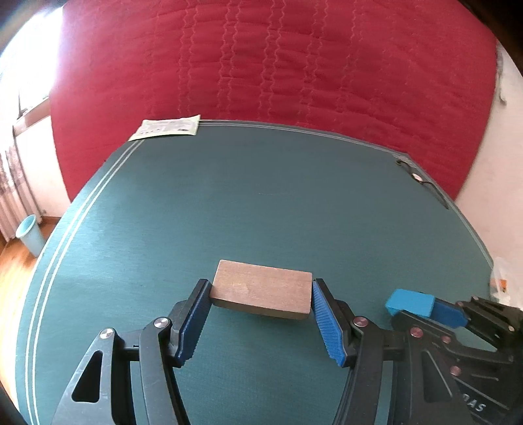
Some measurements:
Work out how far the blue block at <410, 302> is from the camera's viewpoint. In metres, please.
0.116 metres
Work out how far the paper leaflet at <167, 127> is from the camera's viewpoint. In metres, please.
0.350 metres
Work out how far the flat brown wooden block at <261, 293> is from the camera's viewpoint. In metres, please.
0.111 metres
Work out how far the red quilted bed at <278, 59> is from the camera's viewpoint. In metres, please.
0.341 metres
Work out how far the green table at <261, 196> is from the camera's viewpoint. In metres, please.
0.233 metres
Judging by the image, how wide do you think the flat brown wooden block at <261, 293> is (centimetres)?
2.9 centimetres
